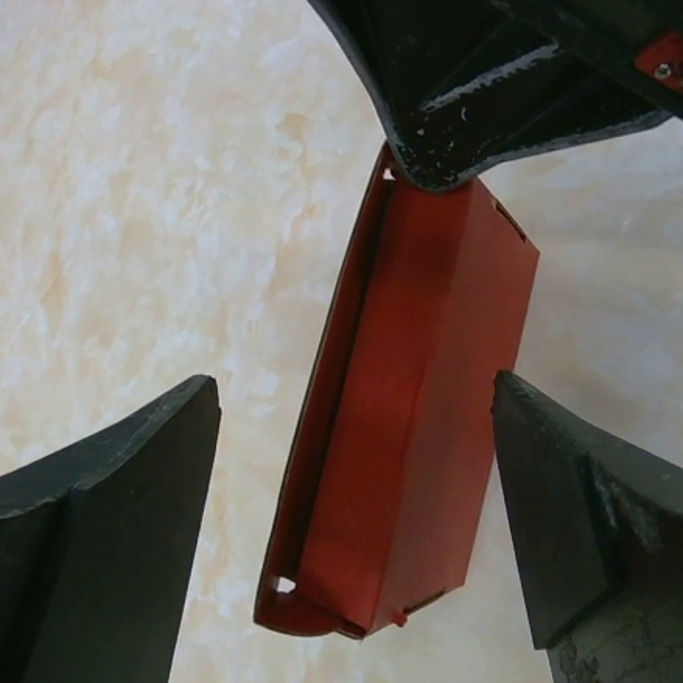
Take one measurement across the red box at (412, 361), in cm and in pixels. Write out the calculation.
True span ≈ 11.8 cm
Edge pixels: (350, 635), (452, 192)
Span in pixels = sqrt((452 - 350)^2 + (635 - 192)^2) = 455 px
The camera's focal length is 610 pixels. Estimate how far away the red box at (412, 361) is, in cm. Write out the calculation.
Distance = focal length * true span / span in pixels = 610 * 11.8 / 455 = 15.8 cm
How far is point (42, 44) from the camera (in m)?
0.50
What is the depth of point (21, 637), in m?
0.07
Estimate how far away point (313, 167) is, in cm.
30.3
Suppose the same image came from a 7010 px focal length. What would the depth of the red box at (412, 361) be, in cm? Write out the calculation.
Distance = focal length * true span / span in pixels = 7010 * 11.8 / 455 = 181.8 cm
